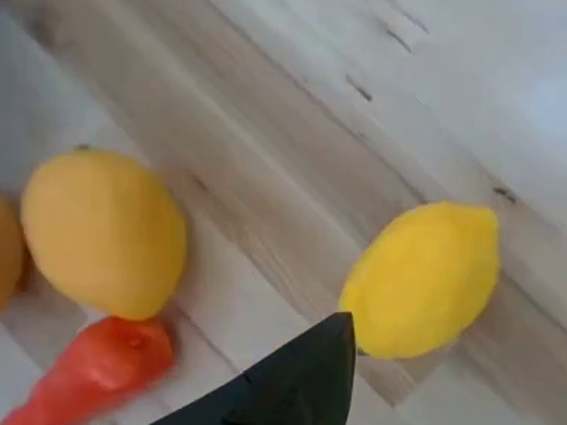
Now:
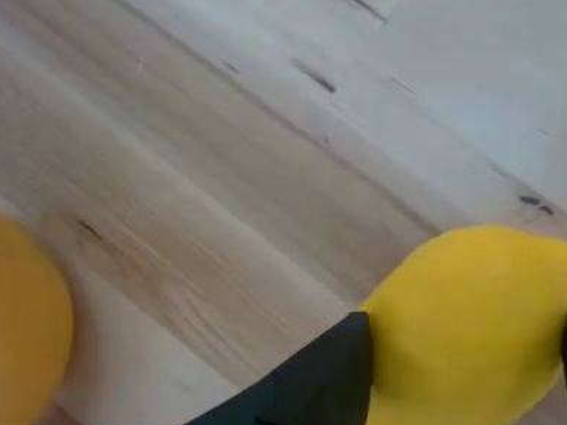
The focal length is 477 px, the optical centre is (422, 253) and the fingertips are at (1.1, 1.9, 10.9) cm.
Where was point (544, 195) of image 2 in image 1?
[511, 189]
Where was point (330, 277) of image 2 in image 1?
[354, 230]
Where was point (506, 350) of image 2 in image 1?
[449, 295]
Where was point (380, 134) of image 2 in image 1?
[399, 132]
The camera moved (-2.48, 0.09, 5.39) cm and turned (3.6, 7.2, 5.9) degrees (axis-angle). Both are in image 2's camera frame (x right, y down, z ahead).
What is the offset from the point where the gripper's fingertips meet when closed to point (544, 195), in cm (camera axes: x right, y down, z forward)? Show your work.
In image 1: (511, 189)
Lens distortion: small
Corrected for the turn = (511, 189) rotated by (-3.6, -7.2, -5.9) degrees = (444, 214)
Disparity in x = 444 - 544 = -100 px
Pixels from centre = 444 - 422 = 22 px
Depth = (focal length * move right - pixels from centre * move ahead) / disparity = (477 * (-2.48) - 22 * 5.39) / (-100) = (-1182.96 - 118.58) / (-100) = -1301.54 / (-100) = 13.0 cm
Right of the camera = (x - centre x) * depth / focal length = (544 - 422) * 13.0 / 477 = 3.3 cm
Down from the camera = (y - centre y) * depth / focal length = (195 - 253) * 13.0 / 477 = -1.6 cm
Offset = (right, down, depth) - fingertips = (3.3, -1.6, 13.0) - (1.1, 1.9, 10.9) = (2.2, -3.5, 2.1) cm
Would closing now pinch that exact spot? no
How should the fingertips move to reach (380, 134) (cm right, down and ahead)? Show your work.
In image 1: (399, 132)
Lens distortion: small
Corrected for the turn = (399, 132) rotated by (-3.6, -7.2, -5.9) degrees = (328, 168)
Disparity in x = 328 - 380 = -52 px
Pixels from centre = 328 - 422 = -94 px
Depth = (focal length * move right - pixels from centre * move ahead) / disparity = (477 * (-2.48) - (-94) * 5.39) / (-52) = (-1182.96 - (-506.66)) / (-52) = -676.3 / (-52) = 13.0 cm
Right of the camera = (x - centre x) * depth / focal length = (380 - 422) * 13.0 / 477 = -1.1 cm
Down from the camera = (y - centre y) * depth / focal length = (134 - 253) * 13.0 / 477 = -3.2 cm
Offset = (right, down, depth) - fingertips = (-1.1, -3.2, 13.0) - (1.1, 1.9, 10.9) = (-2.2, -5.1, 2.1) cm
Would closing now pinch that exact spot? no
